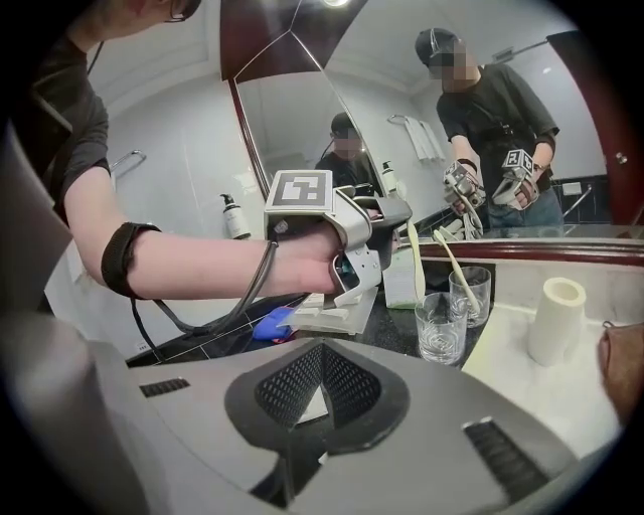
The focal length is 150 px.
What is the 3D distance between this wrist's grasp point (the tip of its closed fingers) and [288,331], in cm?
35.4

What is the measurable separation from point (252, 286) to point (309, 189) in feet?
0.35

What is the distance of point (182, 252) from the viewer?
4.51 inches

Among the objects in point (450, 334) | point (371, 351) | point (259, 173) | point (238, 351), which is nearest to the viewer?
point (371, 351)

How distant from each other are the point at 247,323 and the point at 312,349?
1.755ft

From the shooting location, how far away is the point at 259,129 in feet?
1.76

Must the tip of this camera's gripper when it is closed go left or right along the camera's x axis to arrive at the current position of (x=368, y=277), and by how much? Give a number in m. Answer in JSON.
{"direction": "right", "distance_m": 0.050}

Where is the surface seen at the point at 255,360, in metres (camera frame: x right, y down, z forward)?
(-0.040, 0.058, 0.074)

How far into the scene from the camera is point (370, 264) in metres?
0.15

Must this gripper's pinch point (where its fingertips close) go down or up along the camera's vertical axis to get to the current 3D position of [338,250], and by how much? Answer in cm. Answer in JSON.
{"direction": "up", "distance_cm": 6.3}

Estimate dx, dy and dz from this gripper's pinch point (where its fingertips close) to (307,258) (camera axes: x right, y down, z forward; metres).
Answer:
(-0.010, -0.056, 0.046)

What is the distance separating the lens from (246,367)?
66mm

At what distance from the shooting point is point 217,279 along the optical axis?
12.6 cm

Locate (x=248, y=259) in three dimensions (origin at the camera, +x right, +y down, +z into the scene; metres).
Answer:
(-0.072, -0.002, 0.135)

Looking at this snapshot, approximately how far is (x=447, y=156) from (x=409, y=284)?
1.67m

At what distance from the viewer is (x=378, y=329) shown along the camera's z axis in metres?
0.32

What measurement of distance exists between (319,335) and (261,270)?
1.009 ft

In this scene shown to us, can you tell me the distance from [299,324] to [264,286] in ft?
0.95

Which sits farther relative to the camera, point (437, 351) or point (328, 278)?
point (437, 351)

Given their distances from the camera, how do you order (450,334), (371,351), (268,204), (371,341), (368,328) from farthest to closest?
(368,328), (371,341), (450,334), (268,204), (371,351)

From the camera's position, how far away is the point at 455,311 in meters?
0.22

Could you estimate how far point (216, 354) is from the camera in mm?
468

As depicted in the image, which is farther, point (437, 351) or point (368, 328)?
point (368, 328)

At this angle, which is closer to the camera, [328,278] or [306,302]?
[328,278]

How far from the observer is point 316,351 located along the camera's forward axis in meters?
0.10

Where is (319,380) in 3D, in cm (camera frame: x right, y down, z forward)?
(-0.3, 9.0, 9.7)

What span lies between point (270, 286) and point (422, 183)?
3.974 feet
